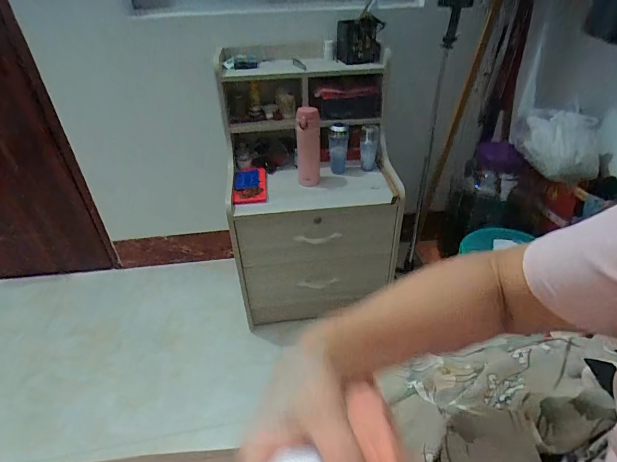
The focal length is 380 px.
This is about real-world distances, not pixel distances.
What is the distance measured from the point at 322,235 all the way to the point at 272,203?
178 millimetres

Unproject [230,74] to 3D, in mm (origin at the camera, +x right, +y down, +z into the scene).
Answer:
(-219, -441, 1058)

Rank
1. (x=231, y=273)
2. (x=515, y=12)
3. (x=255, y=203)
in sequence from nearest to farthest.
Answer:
(x=255, y=203) < (x=515, y=12) < (x=231, y=273)

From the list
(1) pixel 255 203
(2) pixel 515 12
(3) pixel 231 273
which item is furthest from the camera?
(3) pixel 231 273

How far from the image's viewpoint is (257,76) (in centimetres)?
106.3

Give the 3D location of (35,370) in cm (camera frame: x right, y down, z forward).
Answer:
(-90.1, 46.2, 124.3)

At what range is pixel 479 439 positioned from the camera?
0.399 metres

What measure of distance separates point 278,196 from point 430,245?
80.0 centimetres

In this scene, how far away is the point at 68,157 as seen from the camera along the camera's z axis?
131.2 centimetres

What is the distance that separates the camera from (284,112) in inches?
44.80

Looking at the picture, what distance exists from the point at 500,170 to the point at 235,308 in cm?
98.3

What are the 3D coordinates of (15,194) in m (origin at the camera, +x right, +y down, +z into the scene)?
(-1.073, -0.135, 1.380)

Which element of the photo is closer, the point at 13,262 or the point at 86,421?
the point at 86,421

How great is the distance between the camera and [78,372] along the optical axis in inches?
47.57

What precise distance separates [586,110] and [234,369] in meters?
1.265

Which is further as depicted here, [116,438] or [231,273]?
[231,273]

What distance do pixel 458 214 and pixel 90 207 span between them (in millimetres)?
1440

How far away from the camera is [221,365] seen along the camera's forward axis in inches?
48.67

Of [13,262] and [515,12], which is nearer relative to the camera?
[515,12]

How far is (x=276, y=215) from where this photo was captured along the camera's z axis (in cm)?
103.2

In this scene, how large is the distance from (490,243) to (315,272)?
526 mm

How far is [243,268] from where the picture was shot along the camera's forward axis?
1.171 metres

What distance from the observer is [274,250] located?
1.133 metres
